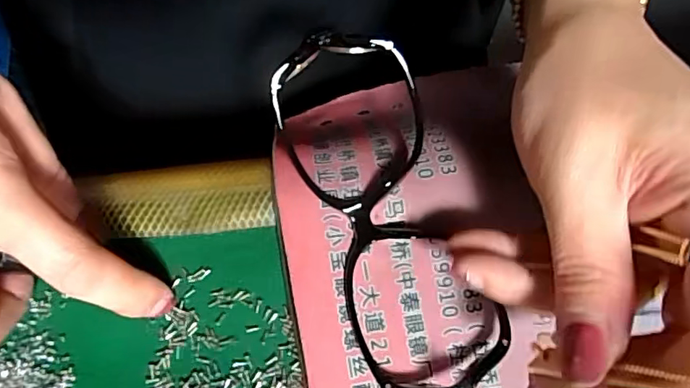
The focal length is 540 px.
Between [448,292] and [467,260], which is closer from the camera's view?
[467,260]

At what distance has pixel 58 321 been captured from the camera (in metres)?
0.215

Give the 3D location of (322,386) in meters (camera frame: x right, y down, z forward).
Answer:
(-0.009, 0.073, 0.203)

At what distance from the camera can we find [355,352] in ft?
0.694

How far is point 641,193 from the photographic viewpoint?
0.157 metres

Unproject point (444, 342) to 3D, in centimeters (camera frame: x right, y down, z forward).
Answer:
(4.0, 6.0, 21.6)

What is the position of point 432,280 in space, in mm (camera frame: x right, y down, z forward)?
(36, 35, 221)

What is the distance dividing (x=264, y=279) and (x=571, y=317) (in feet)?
0.385

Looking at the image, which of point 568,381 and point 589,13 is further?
point 589,13

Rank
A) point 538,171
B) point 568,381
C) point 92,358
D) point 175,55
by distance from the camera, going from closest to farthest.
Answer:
point 568,381
point 538,171
point 92,358
point 175,55

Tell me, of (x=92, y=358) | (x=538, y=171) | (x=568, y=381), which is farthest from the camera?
(x=92, y=358)

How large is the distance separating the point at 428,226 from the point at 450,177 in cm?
2.3

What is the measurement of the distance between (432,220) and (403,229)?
1.2 cm

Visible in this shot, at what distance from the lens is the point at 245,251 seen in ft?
0.740

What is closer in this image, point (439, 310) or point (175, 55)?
point (439, 310)

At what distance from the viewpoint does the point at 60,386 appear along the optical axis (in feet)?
0.680

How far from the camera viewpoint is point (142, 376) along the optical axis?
211mm

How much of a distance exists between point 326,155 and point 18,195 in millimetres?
119

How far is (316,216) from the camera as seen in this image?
8.74 inches

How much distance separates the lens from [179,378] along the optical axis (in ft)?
0.688

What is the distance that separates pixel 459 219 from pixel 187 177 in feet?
0.381

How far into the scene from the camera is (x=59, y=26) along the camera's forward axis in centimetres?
34.4

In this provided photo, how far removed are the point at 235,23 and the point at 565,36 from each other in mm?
210
